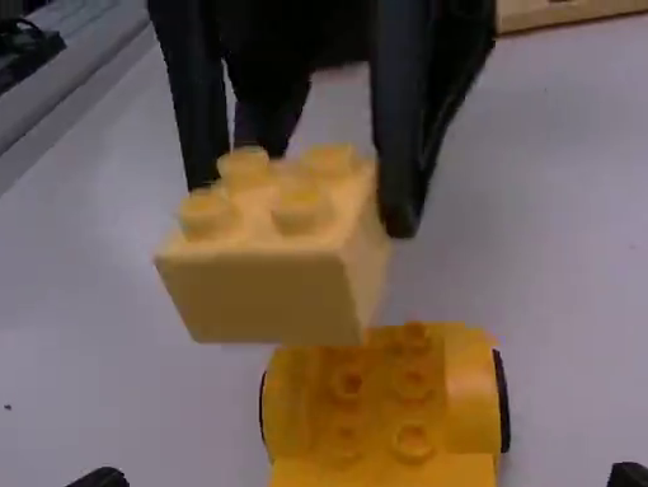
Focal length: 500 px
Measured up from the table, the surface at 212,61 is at 97 mm.
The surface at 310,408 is 30 mm above the table.
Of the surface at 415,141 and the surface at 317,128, the surface at 415,141 is higher.
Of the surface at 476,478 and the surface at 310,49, the surface at 476,478 is lower.
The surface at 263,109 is 76 mm above the table.
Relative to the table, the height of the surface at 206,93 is 93 mm.
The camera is 127 mm above the table.
